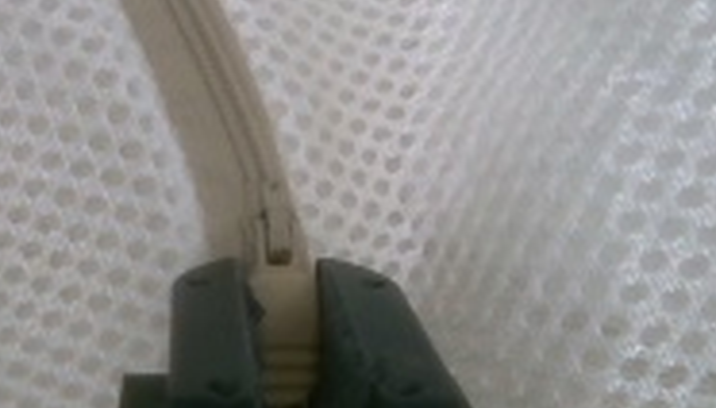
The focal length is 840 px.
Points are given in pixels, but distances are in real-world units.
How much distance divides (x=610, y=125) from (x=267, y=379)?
0.062m

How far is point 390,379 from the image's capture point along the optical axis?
75mm

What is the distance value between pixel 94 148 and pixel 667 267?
7.6cm

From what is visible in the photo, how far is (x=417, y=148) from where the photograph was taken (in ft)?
0.447

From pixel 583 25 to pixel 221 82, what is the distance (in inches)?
2.32

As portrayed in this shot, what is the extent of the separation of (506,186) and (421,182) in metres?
0.013

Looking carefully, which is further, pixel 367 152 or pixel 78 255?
pixel 367 152

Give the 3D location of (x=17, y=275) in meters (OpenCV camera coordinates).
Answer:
(-0.039, 0.008, 0.090)

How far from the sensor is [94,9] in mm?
96

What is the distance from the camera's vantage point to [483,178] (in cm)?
13.1

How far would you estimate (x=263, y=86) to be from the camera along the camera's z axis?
10.6 cm

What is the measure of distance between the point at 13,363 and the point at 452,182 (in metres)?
0.072

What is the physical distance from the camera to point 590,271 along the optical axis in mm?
121

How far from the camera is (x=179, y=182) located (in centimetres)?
9.5

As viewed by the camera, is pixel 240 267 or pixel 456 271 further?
pixel 456 271

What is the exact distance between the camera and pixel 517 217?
0.127 meters

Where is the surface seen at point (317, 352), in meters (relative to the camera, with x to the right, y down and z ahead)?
(-0.005, 0.016, 0.092)

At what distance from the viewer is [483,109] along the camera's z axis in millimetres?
135

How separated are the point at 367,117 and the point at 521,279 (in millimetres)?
35

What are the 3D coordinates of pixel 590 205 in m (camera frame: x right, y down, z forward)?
(0.031, 0.001, 0.123)

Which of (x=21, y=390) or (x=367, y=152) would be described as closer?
(x=21, y=390)
